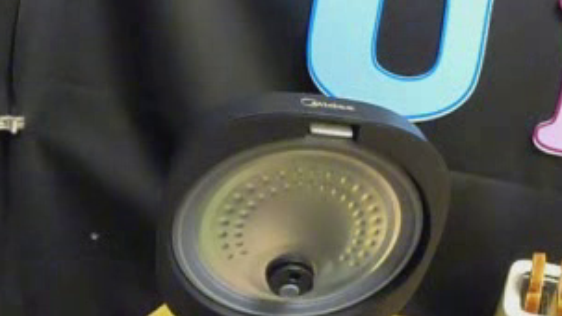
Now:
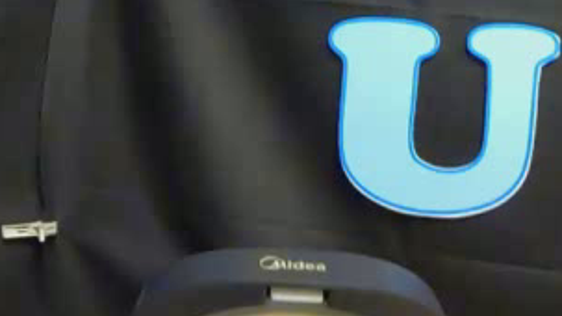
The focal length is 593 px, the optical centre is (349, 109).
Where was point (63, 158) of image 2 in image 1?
[36, 55]
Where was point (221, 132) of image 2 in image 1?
[195, 36]
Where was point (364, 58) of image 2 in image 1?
out of view
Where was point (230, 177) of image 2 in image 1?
[200, 78]
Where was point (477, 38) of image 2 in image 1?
out of view
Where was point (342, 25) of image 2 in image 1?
out of view
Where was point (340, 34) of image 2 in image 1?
out of view
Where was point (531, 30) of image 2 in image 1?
out of view
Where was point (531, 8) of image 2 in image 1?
out of view
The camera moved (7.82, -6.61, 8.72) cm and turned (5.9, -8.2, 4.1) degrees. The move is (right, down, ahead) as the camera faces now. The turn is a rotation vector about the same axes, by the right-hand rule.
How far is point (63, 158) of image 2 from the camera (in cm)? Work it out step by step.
In image 1: (36, 55)
Lens distortion: too large to triangulate
Depth ~ 95.3 cm
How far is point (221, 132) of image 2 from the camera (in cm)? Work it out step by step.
In image 1: (195, 36)
Lens distortion: too large to triangulate
Depth ~ 92.3 cm
